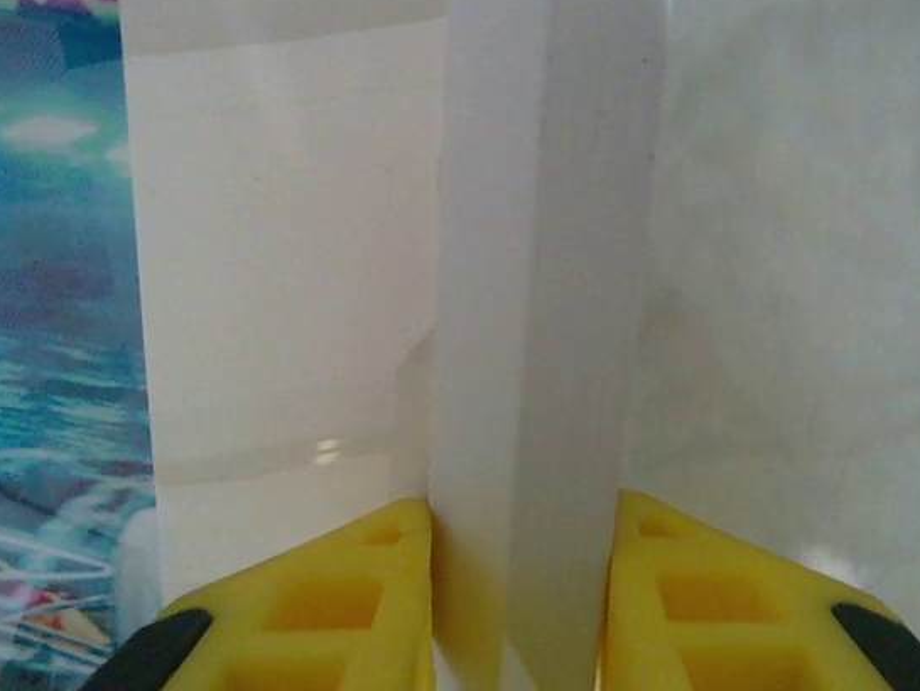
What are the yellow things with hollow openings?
They are the two fingers of the gripper.
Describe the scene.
Two yellow gripper jaws with black parts reach in from the bottom, on either side of a long pale ridge. To the left is a glossy cream surface with a colourful, mostly blue-green printed picture beyond it. To the right is a mottled grey surface.
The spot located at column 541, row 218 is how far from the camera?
6.7 centimetres
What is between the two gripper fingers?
A long, pale grey-white strip or edge with a lighter side and a darker side is between them.
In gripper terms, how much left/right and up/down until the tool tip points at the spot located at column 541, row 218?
right 0.3 centimetres, up 4.9 centimetres
